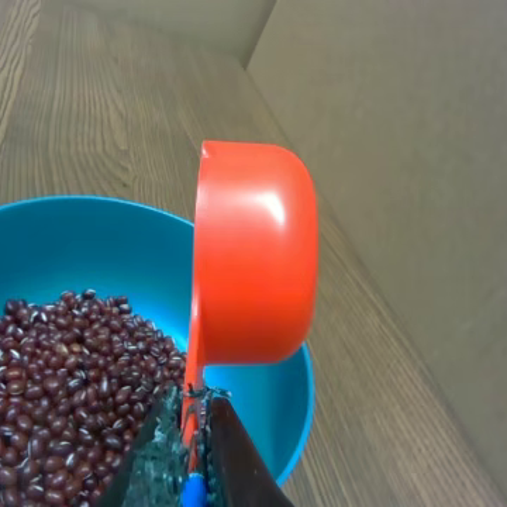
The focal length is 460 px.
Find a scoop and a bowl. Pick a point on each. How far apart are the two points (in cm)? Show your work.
Scoop: at (249, 254), depth ≈ 10.1 cm
Bowl: at (40, 241), depth ≈ 23.3 cm
Offset in the image plane ≈ 9.4 cm
Depth offset = 23.3 − 10.1 = 13.2 cm
Distance = √(offset in the image plane² + depth offset²) = √(9.4² + 13.2²) = 16.2 cm
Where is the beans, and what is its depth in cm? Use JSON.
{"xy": [40, 380], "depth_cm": 20.2}
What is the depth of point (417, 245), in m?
0.430
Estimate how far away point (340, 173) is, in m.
0.560
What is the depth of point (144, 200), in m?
0.437
